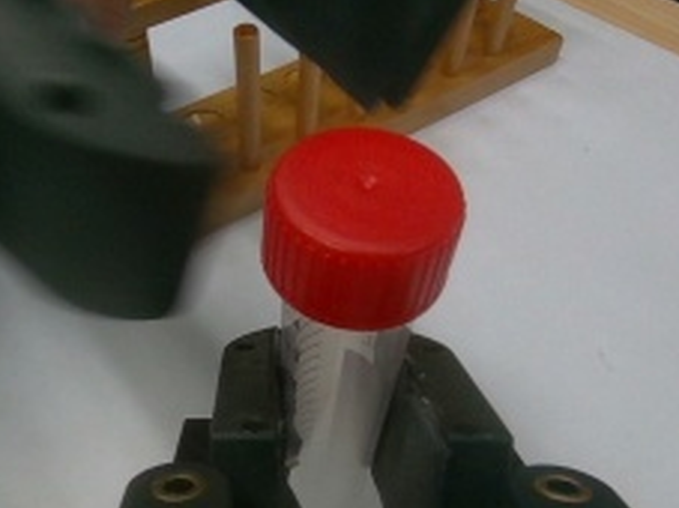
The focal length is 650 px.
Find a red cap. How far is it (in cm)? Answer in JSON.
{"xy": [363, 195], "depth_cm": 5.6}
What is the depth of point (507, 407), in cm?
22.3
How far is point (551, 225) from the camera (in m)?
0.276
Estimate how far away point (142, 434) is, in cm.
21.9
